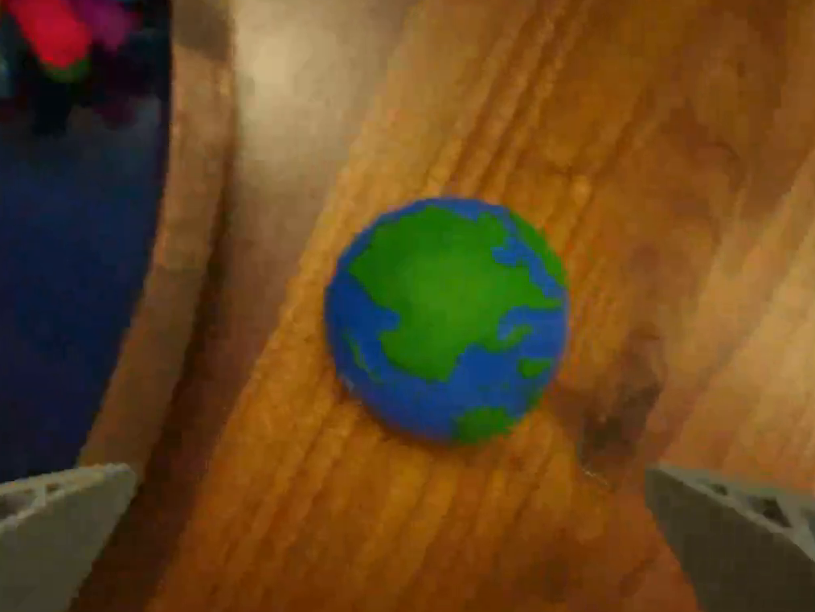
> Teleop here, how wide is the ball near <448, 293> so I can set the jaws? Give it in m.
Approximately 0.059 meters
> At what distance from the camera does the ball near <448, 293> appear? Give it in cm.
Approximately 17.8 centimeters
